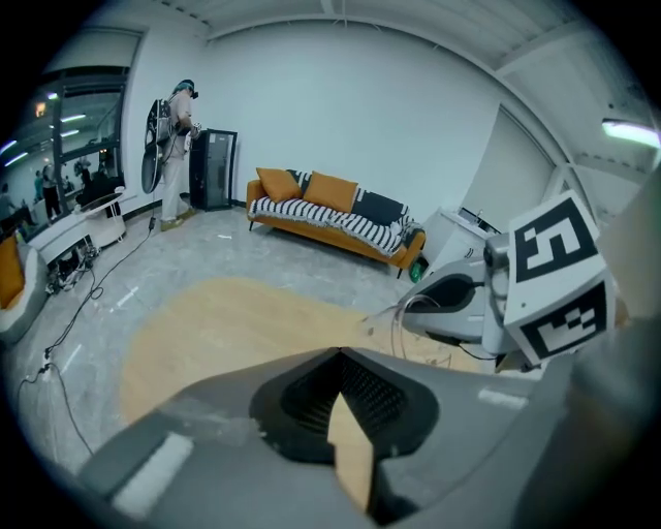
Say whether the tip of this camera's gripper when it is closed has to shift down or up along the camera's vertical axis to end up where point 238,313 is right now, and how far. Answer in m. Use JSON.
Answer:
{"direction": "down", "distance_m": 0.059}

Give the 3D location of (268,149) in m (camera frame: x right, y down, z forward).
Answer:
(-0.785, -1.408, 1.503)

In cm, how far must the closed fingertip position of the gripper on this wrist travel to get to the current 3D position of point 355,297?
106.5

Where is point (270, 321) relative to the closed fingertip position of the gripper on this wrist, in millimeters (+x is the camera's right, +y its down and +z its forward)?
(-164, 77, 242)

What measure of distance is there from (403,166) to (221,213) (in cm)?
221.2

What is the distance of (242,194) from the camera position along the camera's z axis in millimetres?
1867

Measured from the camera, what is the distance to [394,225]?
55.00 inches

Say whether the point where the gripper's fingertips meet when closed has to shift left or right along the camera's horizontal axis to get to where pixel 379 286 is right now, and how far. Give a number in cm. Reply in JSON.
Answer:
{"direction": "right", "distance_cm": 38.6}

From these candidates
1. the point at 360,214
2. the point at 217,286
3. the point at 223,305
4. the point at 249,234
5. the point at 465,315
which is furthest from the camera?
the point at 360,214

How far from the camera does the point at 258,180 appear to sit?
4.115 ft

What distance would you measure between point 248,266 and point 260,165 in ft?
4.523

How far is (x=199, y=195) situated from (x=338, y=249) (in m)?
1.963

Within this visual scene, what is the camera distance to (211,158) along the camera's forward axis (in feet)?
4.382

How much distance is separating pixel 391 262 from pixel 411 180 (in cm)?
96.9

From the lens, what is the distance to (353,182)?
1.520m

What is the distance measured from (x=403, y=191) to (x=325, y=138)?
1.019 m

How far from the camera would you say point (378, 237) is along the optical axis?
1.294 meters

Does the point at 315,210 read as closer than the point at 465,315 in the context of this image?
No

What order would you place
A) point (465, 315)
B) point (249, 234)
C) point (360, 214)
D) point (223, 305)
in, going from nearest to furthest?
point (465, 315) → point (223, 305) → point (249, 234) → point (360, 214)

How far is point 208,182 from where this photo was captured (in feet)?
4.858

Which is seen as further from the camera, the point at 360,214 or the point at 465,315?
the point at 360,214

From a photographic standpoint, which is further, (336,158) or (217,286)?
(336,158)

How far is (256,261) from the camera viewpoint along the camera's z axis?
1.163 m

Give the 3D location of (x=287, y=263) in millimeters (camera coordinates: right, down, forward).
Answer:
(-383, -34, 1246)

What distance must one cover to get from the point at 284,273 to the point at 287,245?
1.365 ft

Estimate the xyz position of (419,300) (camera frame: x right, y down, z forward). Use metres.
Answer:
(0.103, 0.039, 0.173)

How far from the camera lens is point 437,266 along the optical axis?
58.62 inches
